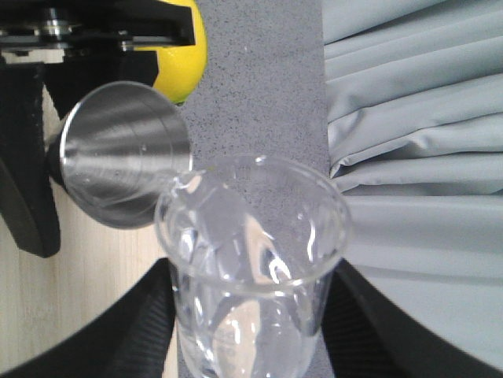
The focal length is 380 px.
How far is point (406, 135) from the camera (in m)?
0.500
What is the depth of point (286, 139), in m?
0.496
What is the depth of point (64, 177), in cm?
10.8
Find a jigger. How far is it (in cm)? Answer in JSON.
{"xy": [122, 142], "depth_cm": 13.2}
